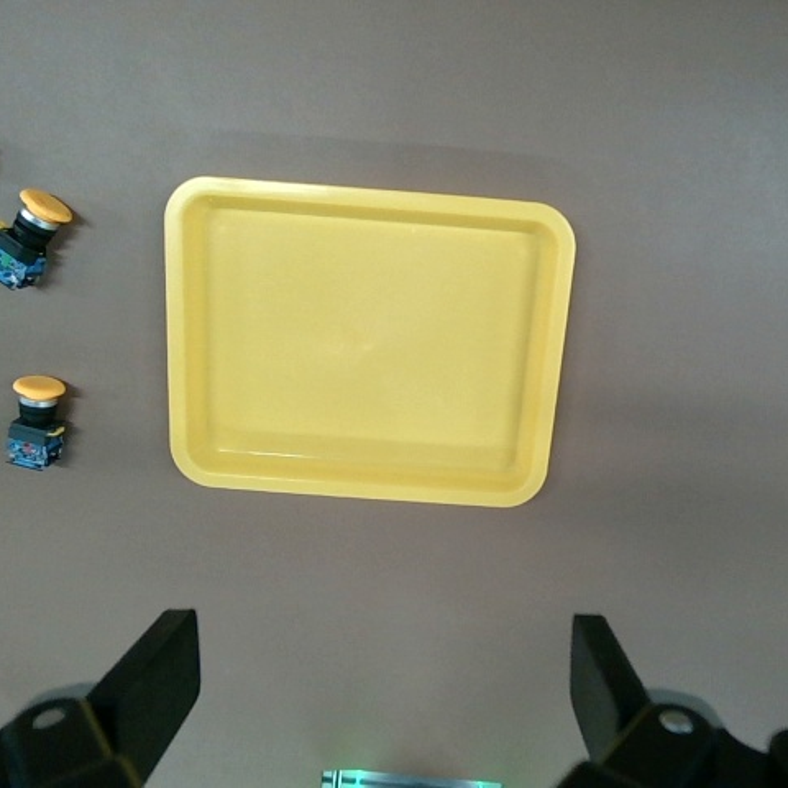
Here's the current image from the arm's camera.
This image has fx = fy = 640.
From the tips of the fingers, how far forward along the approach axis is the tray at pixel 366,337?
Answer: 41.1 cm
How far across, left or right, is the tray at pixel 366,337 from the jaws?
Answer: 4.5 cm to the left
